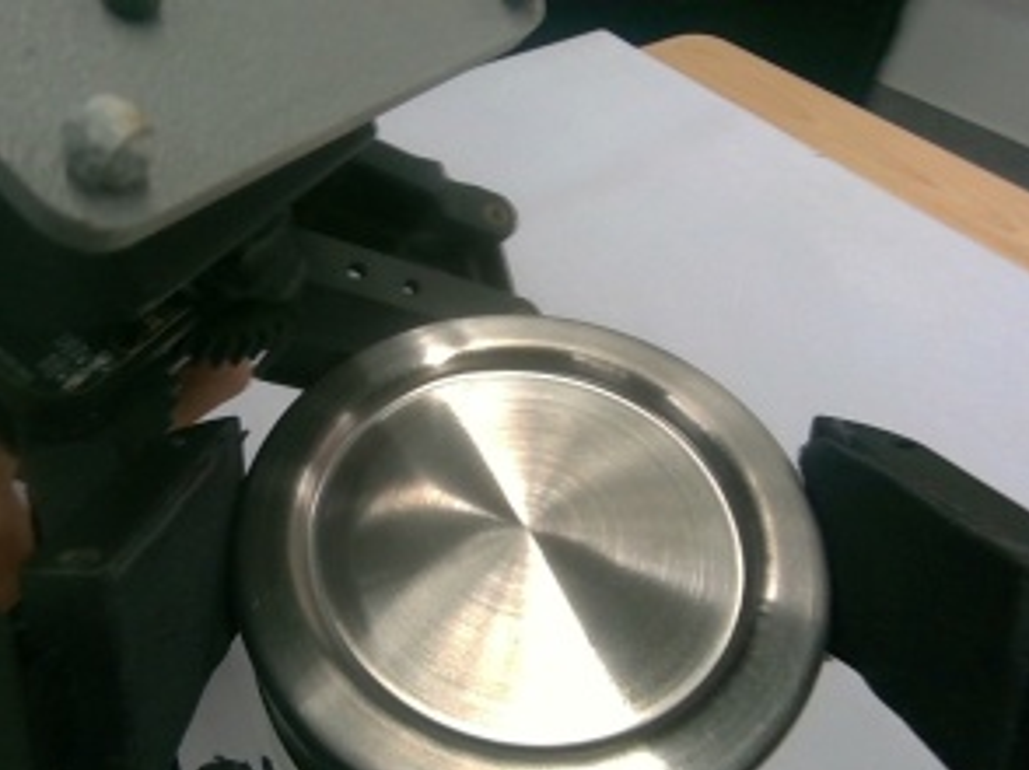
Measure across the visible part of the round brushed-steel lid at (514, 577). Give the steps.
Real size ≈ 6.3 cm
Endpoints: (239, 577), (824, 577)
Size in the image = 824 − 239 = 585 px
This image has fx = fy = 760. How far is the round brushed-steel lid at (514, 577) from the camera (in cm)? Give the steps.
Distance = focal length × real size ÷ size in the image = 760 × 6.3 ÷ 585 = 8.2 cm
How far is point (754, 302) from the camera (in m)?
0.348
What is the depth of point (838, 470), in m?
0.087
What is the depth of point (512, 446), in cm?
9.0
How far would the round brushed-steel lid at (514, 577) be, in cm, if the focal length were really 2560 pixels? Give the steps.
Distance = focal length × real size ÷ size in the image = 2560 × 6.3 ÷ 585 = 27.6 cm
